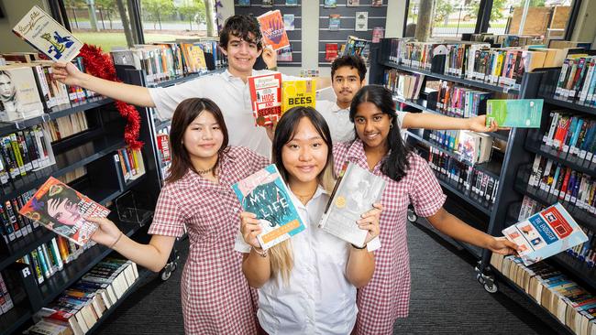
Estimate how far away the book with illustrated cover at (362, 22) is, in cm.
634.0
